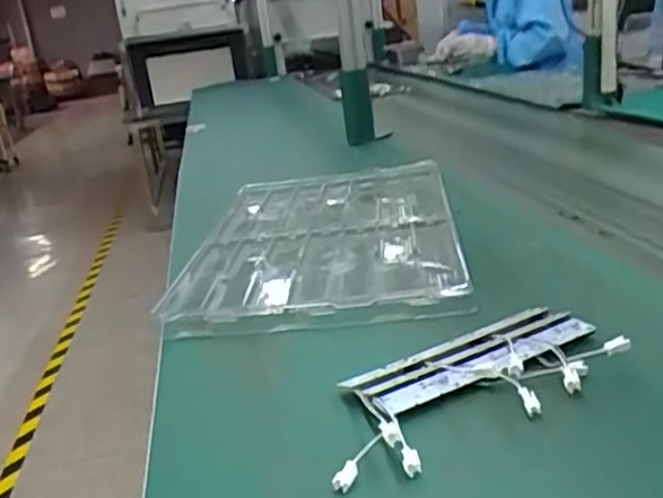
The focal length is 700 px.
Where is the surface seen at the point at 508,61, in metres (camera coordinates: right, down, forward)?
(0.574, -0.607, 2.297)

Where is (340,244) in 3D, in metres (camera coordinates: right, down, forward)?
(0.011, -0.005, 0.862)

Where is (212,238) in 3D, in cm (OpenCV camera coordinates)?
(-15.5, -1.3, 91.7)

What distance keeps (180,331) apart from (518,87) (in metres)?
1.39

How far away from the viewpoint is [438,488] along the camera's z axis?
1.437 feet

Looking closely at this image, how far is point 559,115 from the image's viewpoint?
4.783 ft

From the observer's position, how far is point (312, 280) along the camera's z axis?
0.76 m

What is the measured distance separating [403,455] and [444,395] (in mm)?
79

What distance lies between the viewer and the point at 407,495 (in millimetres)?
430

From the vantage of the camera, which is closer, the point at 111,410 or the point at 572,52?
the point at 111,410

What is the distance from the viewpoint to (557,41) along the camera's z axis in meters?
2.28

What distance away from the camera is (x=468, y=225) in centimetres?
92.2

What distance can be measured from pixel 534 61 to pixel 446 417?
2.07 meters

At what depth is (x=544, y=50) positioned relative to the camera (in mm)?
2289

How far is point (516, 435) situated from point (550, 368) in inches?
2.83

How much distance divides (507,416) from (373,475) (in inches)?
4.34

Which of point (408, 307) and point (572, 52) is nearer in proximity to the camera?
point (408, 307)

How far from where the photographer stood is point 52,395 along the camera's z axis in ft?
6.64

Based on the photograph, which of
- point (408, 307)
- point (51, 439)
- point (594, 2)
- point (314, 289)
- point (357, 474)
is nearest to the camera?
point (357, 474)

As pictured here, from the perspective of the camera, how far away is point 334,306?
0.66 meters

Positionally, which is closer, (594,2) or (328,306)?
(328,306)

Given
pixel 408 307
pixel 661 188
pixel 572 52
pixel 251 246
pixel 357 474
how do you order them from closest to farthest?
pixel 357 474
pixel 408 307
pixel 251 246
pixel 661 188
pixel 572 52

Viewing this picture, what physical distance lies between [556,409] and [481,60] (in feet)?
7.02
